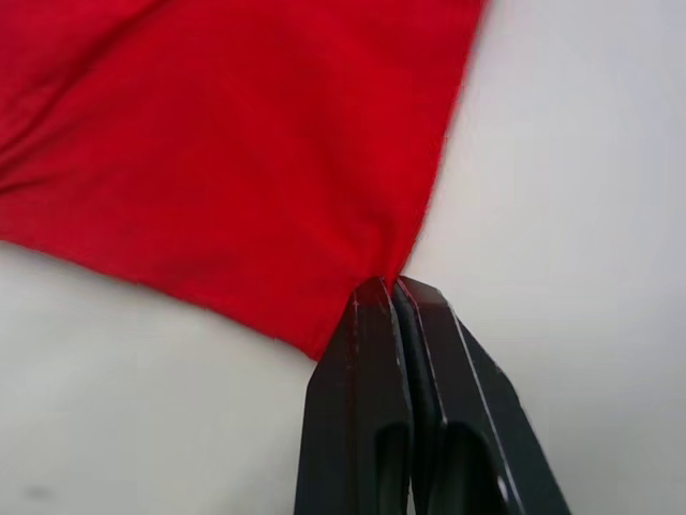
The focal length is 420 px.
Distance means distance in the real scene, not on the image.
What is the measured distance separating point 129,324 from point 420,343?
0.085 metres

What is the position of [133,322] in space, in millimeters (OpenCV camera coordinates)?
(-57, 18, 113)

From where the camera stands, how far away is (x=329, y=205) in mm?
106

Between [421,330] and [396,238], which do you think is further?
[396,238]

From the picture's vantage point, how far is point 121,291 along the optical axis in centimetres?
11.6

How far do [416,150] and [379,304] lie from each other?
0.048m

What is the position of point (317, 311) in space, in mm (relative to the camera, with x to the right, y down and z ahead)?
(-6, 13, 98)

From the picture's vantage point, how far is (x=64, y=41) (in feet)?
0.423

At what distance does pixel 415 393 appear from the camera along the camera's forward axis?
64mm

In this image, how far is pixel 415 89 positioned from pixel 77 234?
9.9cm

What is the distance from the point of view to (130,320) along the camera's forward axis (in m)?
0.114

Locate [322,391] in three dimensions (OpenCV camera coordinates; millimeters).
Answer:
(-3, 20, 64)

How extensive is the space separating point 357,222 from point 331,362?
4.3 cm

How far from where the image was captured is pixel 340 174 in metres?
0.106

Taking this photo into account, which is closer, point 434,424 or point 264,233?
point 434,424

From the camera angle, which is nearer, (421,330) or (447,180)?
(421,330)

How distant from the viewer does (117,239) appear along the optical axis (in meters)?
0.112

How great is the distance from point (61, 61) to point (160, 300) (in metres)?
0.083

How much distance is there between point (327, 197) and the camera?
0.348 feet

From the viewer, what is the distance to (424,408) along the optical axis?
2.38 inches

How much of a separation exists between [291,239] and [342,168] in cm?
2.2
